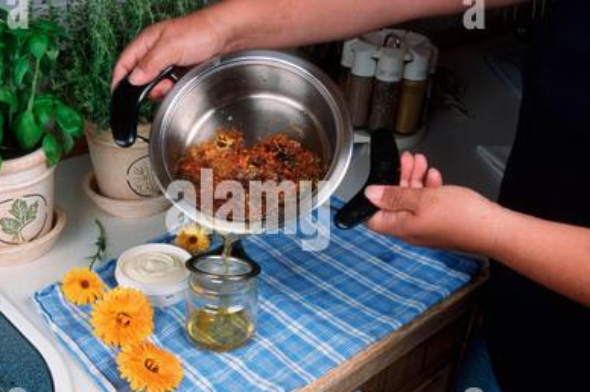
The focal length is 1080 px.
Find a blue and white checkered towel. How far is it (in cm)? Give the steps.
Position in the image: (285, 333)
Opposite edges: (96, 382), (479, 263)
Apparent span = √((479 − 96)² + (382 − 263)²) = 401 px
True span ≈ 45.1 cm
Distance = focal length × true span / apparent span = 1080 × 45.1 / 401 = 121.5 cm
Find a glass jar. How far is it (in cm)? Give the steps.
Position in the image: (221, 301)
Opposite edges: (219, 350), (222, 257)
Apparent span = √((222 − 219)² + (350 − 257)²) = 93 px
True span ≈ 10.2 cm
Distance = focal length × true span / apparent span = 1080 × 10.2 / 93 = 118.5 cm
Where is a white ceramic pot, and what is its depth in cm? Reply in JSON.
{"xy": [2, 199], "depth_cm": 121.8}
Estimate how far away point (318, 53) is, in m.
1.656
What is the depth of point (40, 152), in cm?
121.3
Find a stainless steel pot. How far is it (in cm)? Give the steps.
Position in the image: (248, 111)
Opposite edges: (114, 108), (391, 135)
Apparent span = √((391 − 114)² + (135 − 108)²) = 278 px
True span ≈ 32.1 cm
Distance = focal length × true span / apparent span = 1080 × 32.1 / 278 = 124.7 cm
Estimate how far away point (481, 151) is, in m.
1.589
